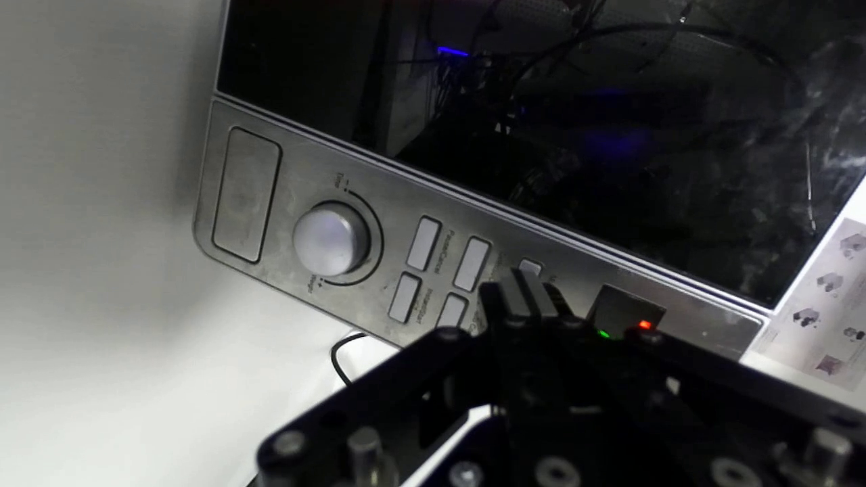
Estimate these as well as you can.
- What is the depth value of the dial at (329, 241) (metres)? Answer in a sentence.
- The z-distance from the camera to the dial at (329, 241) is 0.208m.
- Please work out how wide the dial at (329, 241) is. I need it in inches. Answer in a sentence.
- A grasp on the dial at (329, 241) requires a jaw opening of about 1.3in.
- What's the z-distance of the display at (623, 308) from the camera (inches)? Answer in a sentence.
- The display at (623, 308) has a depth from the camera of 7.4in.
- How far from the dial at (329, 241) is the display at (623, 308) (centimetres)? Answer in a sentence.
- The real-world distance between the display at (623, 308) and the dial at (329, 241) is approximately 12.0cm.
